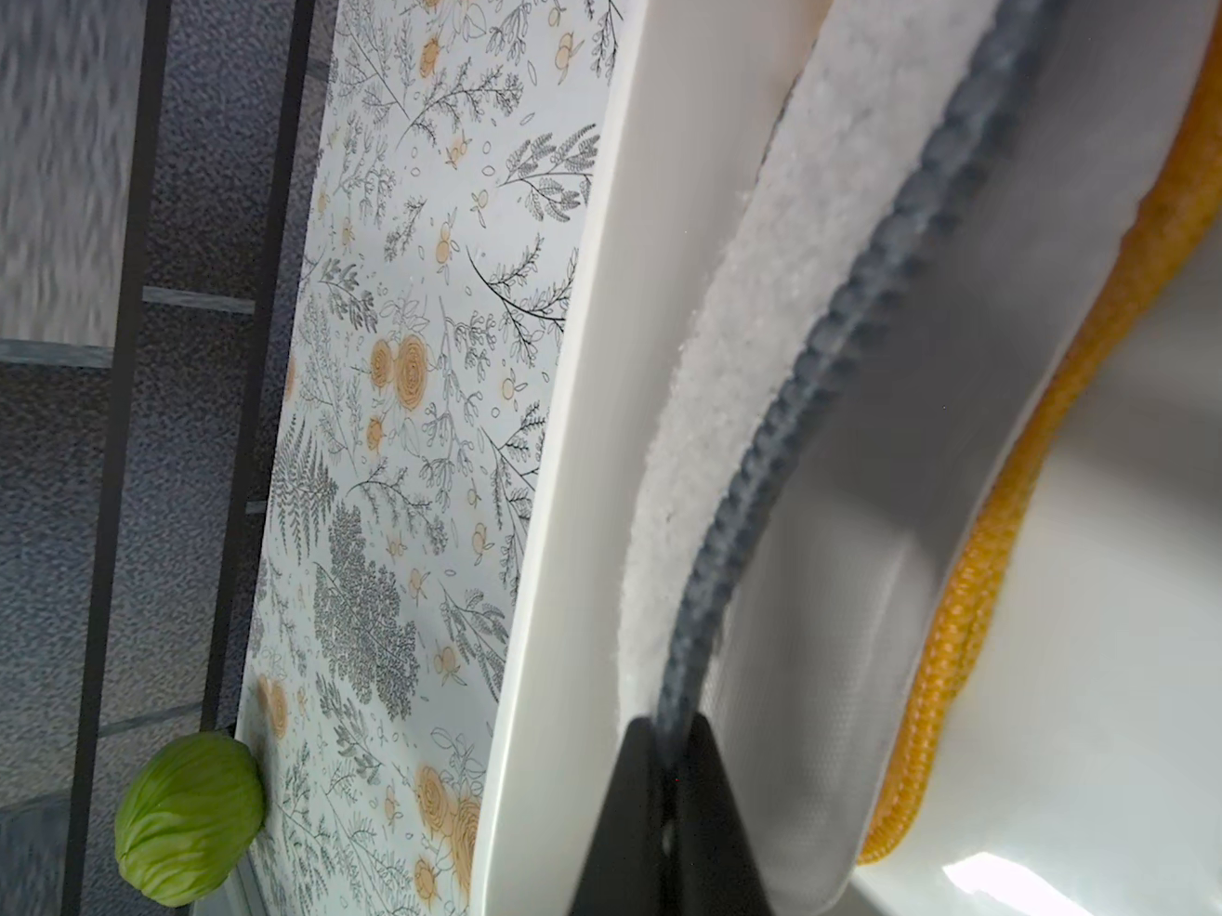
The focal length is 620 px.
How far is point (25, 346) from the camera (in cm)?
42.6
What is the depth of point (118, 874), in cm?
57.1
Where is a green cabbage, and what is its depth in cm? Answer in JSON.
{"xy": [191, 806], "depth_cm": 43.1}
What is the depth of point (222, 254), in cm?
48.8
